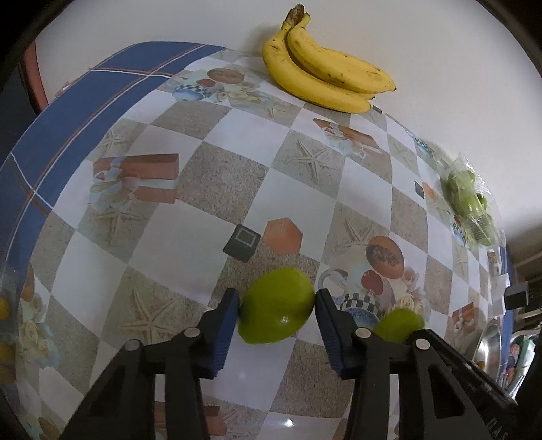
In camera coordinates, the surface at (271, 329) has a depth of 109 millimeters.
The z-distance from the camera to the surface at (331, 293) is 155 millimeters.
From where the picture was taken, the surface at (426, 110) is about 251 millimeters away.
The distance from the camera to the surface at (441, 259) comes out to 204 millimeters.
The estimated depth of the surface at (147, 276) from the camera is 124 millimeters.
